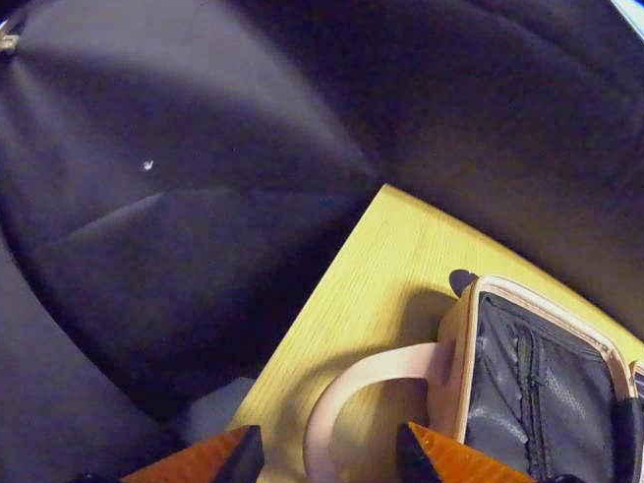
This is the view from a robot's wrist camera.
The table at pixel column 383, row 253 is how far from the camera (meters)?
0.31
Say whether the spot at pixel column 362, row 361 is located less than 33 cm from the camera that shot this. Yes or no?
Yes.
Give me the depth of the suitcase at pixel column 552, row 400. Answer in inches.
6
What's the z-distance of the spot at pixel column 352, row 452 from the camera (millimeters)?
147
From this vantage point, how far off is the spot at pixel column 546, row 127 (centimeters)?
22
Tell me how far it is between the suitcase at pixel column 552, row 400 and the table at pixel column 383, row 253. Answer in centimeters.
22
